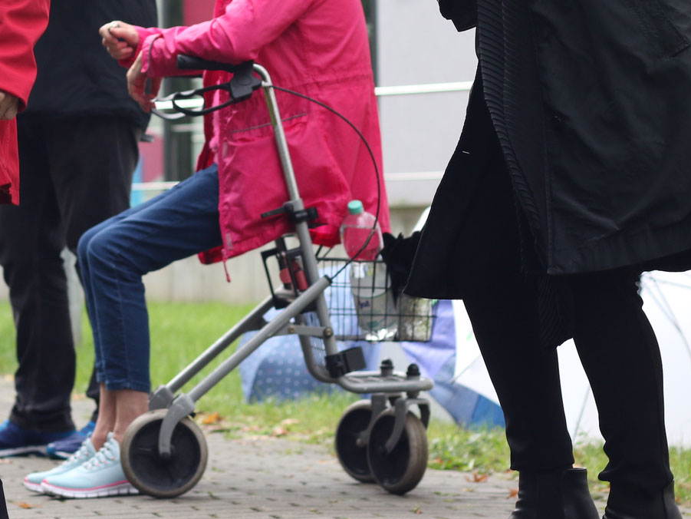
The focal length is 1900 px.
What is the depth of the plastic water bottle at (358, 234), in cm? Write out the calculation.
Edge pixels: (360, 200), (360, 261)
True size: about 18.7 cm
Size in the image = 261 - 200 = 61 px
Depth = focal length * true size / size in the image = 1900 * 18.7 / 61 = 582.5 cm
